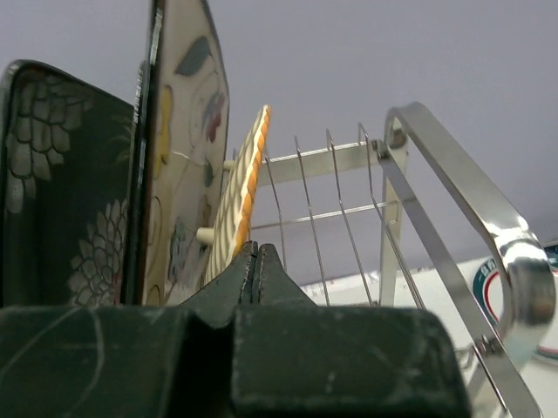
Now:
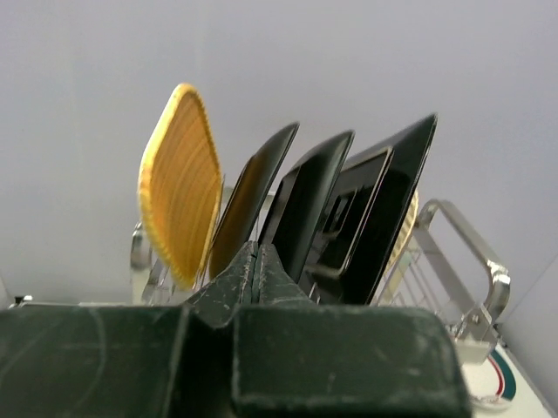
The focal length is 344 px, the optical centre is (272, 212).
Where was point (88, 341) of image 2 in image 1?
on the gripper
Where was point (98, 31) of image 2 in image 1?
out of view
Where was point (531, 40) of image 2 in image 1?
out of view
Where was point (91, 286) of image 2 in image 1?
hidden
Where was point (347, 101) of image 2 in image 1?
out of view
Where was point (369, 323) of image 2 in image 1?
on the gripper
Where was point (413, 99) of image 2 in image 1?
out of view
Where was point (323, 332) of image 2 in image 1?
on the gripper
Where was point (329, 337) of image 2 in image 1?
on the gripper
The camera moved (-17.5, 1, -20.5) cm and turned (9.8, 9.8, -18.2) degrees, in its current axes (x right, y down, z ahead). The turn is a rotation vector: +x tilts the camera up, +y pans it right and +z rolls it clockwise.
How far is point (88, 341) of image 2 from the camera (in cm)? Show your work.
In image 1: it moves with the camera, so can't triangulate
Estimated depth ≈ 3.2 cm
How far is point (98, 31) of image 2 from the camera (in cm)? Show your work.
In image 1: out of view, so can't triangulate
Estimated depth ≈ 48.2 cm
